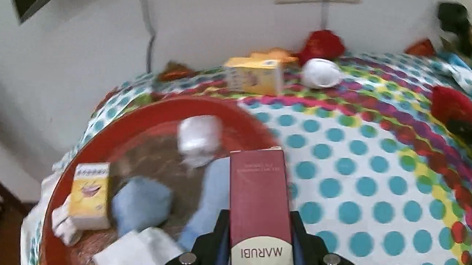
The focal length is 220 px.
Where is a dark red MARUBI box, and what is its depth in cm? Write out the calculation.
Location: (259, 208)
Endpoints: (230, 212), (289, 208)
Apparent span = sqrt((289 - 230)^2 + (212 - 208)^2) = 59 px
True span ≈ 2.7 cm
Distance from the camera = focal length * true span / apparent span = 220 * 2.7 / 59 = 10.1 cm
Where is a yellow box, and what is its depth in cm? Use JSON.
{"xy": [256, 76], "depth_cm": 31.5}
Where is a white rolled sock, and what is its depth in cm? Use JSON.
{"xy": [321, 73], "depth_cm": 30.3}
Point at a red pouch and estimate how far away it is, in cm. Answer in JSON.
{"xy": [323, 44], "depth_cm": 35.0}
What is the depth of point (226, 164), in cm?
19.8
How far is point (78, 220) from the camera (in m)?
0.184
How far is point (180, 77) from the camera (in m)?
0.421
